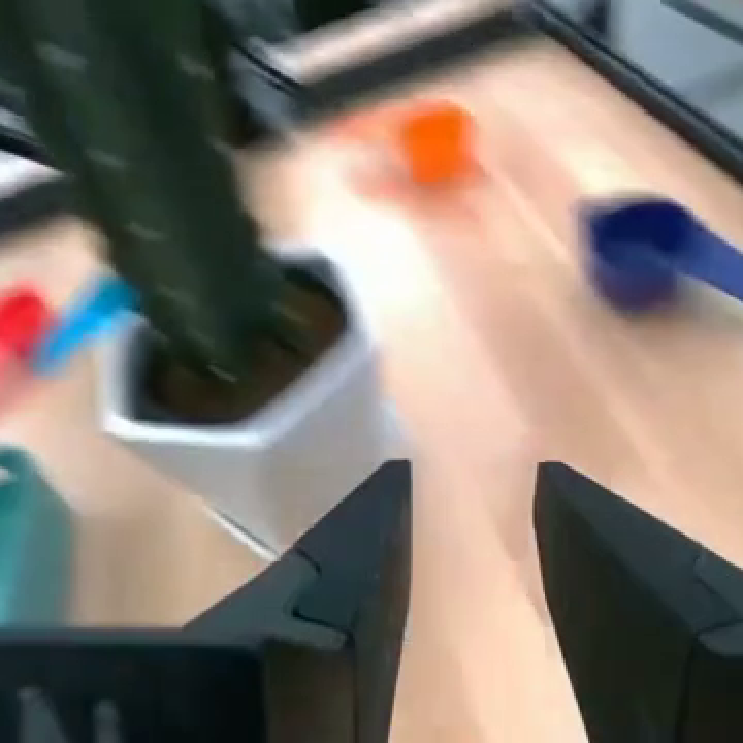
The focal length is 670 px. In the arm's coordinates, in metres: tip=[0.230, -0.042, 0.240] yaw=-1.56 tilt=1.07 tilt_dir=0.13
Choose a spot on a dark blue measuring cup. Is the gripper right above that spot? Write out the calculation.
Dark blue measuring cup: at (653, 248)
Spot straight below the gripper: below the image
Gap right in the image ~ 0.109 m
Gap up in the image ~ 0.309 m
Image right, in the arm's axes = (cos(yaw), sin(yaw)) = (cos(-1.56), sin(-1.56)) = (0.011, -1.000)
Image up, in the arm's axes = (-sin(yaw), cos(yaw)) = (1.000, 0.011)
Move = gap right * image right + gap up * image up = 0.109 * (0.011, -1.000) + 0.309 * (1.000, 0.011) = (0.310, -0.106) m
Target = tip + move = (0.230, -0.042) + (0.310, -0.106) = (0.540, -0.148) m
Length of the move = sqrt(0.310**2 + (-0.106)**2) = 0.328 m
Lined up (within 0.02 m)? 0.328 >= 0.02, so no
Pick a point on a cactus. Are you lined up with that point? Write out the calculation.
Cactus: at (108, 65)
Spot straight below the gripper: below the image
Gap right in the image ~ -0.098 m
Gap up in the image ~ 0.139 m
Image right, in the arm's axes = (cos(yaw), sin(yaw)) = (cos(-1.56), sin(-1.56)) = (0.011, -1.000)
Image up, in the arm's axes = (-sin(yaw), cos(yaw)) = (1.000, 0.011)
Move = gap right * image right + gap up * image up = -0.098 * (0.011, -1.000) + 0.139 * (1.000, 0.011) = (0.138, 0.100) m
Target = tip + move = (0.230, -0.042) + (0.138, 0.100) = (0.368, 0.058) m
Length of the move = sqrt(0.138**2 + 0.100**2) = 0.170 m
Lined up (within 0.02 m)? 0.170 >= 0.02, so no
